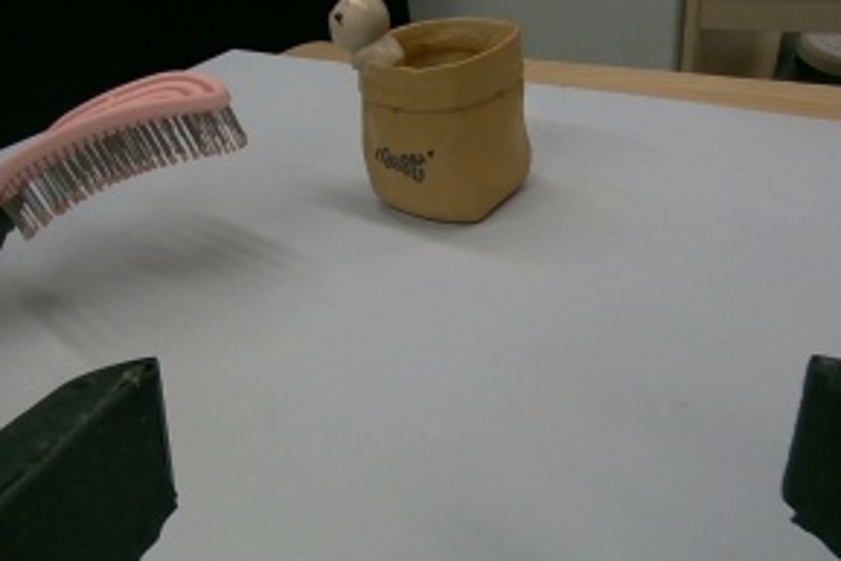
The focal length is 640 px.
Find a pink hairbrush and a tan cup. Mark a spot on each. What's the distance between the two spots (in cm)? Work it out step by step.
Pink hairbrush: pixel (158, 123), depth ≈ 28.0 cm
Tan cup: pixel (446, 143), depth ≈ 28.2 cm
Gap across the image ≈ 12.8 cm
Depth gap = 28.2 - 28.0 = 0.2 cm
Distance = √(gap across the image² + depth gap²) = √(12.8² + 0.2²) = 12.8 cm
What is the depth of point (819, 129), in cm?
32.4
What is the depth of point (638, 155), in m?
0.335
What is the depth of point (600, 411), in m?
0.206
